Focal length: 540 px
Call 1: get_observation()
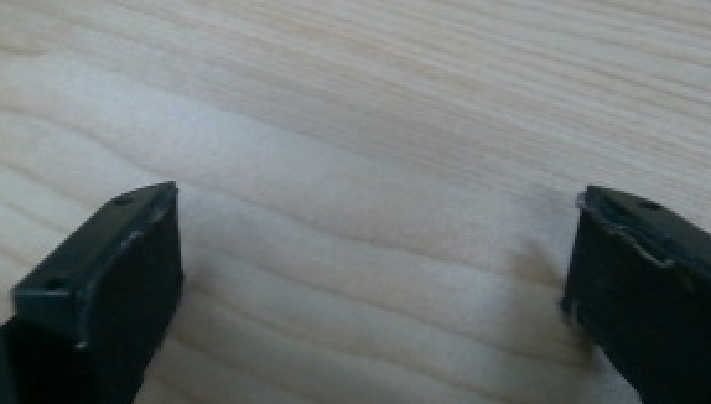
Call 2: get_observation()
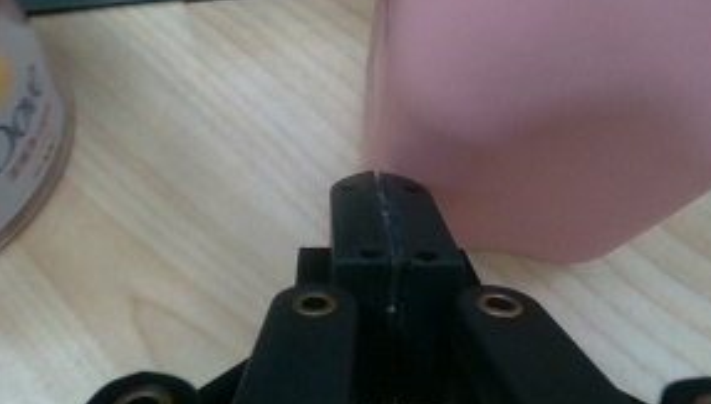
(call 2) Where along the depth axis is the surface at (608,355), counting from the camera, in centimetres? 13.7 cm.
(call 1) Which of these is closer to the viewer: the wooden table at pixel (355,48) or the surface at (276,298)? The surface at (276,298).
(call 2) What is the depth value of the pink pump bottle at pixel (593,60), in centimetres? 8.8 cm.
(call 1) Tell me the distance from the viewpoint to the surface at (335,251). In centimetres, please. 10.8 cm.
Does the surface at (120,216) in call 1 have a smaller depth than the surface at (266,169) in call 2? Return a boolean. True
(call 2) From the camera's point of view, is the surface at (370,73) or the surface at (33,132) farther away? The surface at (370,73).
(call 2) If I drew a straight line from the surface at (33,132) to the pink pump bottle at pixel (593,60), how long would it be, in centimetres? 12.1 cm.
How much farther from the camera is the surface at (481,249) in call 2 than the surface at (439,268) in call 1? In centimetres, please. 3.2 cm.
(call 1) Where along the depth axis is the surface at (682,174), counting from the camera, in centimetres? 12.0 cm.
